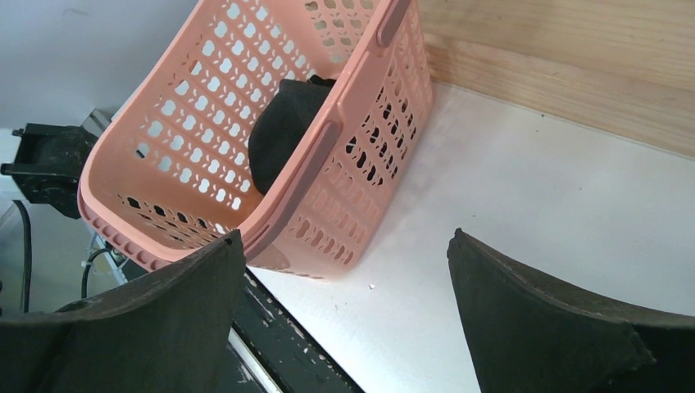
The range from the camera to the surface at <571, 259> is 26.9 cm.
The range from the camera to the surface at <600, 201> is 27.7 cm.
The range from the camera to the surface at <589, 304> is 7.4 cm.
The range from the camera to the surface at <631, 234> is 26.0 cm.
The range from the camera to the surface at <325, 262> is 28.2 cm.
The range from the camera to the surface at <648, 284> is 24.5 cm.
